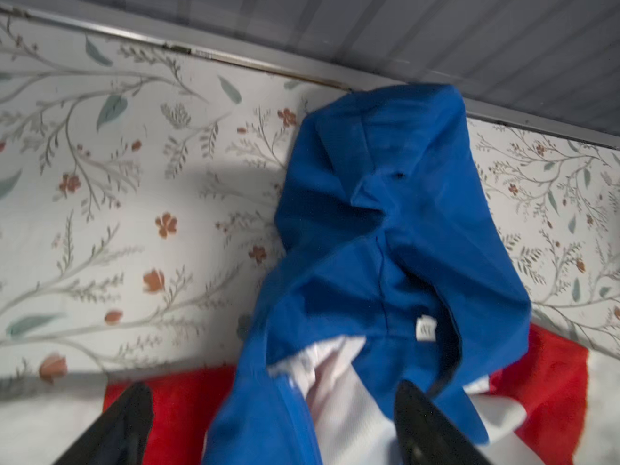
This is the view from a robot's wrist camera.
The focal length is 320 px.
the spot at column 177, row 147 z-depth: 24.2 cm
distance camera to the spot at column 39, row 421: 17.3 cm
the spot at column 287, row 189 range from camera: 27.2 cm
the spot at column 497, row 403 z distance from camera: 28.9 cm
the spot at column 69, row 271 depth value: 19.3 cm
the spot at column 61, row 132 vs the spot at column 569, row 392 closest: the spot at column 61, row 132
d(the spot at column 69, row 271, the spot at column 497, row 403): 34.2 cm
